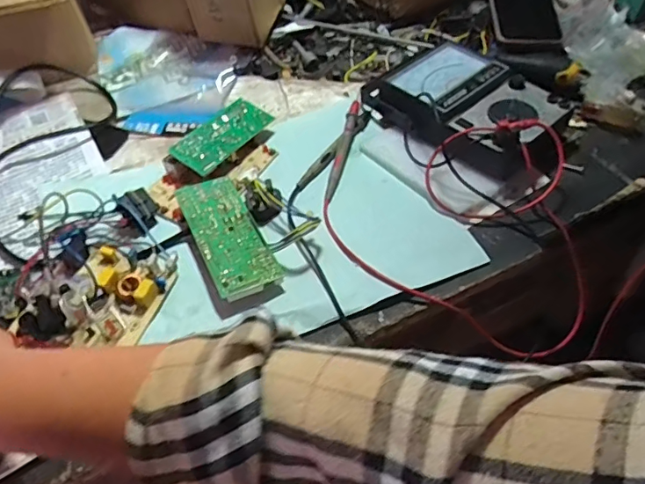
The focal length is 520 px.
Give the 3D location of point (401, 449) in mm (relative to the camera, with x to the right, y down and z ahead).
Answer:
(32, 84, 210)

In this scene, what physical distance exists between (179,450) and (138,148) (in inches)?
15.68

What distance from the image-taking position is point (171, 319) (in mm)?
425

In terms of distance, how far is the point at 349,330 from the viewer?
0.41 meters

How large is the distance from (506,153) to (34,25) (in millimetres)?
530

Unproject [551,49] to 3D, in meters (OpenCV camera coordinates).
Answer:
(0.261, -0.219, 0.589)

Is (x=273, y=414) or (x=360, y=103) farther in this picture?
(x=360, y=103)

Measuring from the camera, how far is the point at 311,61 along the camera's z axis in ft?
2.03

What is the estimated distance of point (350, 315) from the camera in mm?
411

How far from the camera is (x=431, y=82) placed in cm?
51.7

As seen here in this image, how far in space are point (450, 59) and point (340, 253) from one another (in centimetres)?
24.5

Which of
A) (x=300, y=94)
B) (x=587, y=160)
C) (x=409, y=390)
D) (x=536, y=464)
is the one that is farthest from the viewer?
(x=300, y=94)

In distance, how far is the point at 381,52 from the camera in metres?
0.62

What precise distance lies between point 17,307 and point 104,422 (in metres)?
0.23

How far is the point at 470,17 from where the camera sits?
60.4 cm

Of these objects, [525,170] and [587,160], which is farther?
[587,160]

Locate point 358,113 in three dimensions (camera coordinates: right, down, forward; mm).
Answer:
(39, -137, 554)

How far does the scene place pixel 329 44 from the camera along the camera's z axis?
0.65 meters

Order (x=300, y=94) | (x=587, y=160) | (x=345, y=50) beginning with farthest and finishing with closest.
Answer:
(x=345, y=50) > (x=300, y=94) > (x=587, y=160)

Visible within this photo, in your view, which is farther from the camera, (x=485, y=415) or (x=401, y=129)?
(x=401, y=129)

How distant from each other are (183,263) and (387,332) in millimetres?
187

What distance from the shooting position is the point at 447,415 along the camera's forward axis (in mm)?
209

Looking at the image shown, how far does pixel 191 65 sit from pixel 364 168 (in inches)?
10.66
